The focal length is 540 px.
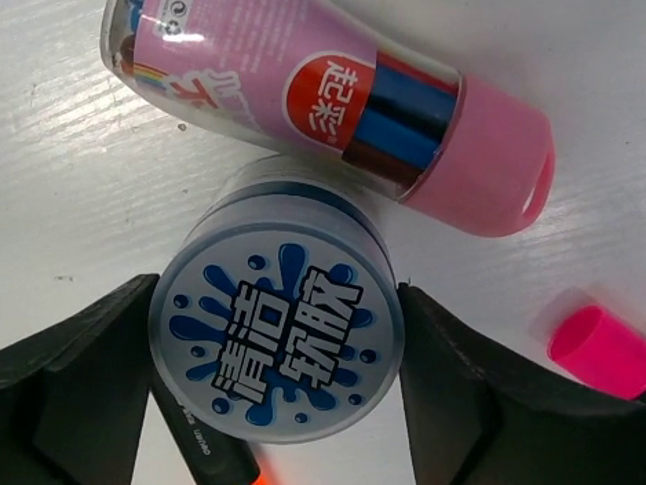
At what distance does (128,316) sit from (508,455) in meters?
0.09

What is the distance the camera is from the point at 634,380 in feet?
0.65

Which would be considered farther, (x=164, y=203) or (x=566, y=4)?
(x=164, y=203)

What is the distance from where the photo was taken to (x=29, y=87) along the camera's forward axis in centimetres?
17.9

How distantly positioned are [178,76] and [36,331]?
0.13 m

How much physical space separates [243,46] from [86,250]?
0.356 feet

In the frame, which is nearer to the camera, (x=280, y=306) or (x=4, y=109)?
(x=280, y=306)

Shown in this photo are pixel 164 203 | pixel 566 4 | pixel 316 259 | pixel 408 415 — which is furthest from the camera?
pixel 164 203

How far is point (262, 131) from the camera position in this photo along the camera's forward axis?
0.14 meters

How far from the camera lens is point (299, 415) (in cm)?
13.1

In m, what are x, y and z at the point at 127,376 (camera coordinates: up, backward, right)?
(-0.025, -0.099, -0.036)

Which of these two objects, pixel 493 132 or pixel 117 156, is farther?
pixel 117 156

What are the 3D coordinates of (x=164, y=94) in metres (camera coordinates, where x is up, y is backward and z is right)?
(0.039, -0.141, -0.042)

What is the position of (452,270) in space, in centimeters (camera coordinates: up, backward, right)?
(-1.0, -20.0, 4.7)

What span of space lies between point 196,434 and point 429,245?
11.6cm

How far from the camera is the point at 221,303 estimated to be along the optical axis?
123 millimetres

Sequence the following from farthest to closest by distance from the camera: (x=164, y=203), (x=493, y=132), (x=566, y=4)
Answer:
(x=164, y=203) > (x=566, y=4) > (x=493, y=132)

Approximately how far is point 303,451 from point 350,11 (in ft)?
0.57

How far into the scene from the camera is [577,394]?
0.249ft

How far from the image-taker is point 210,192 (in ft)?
0.63

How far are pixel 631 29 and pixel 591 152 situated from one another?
0.129 ft

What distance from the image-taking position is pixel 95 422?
84mm

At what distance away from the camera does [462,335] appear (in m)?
0.10
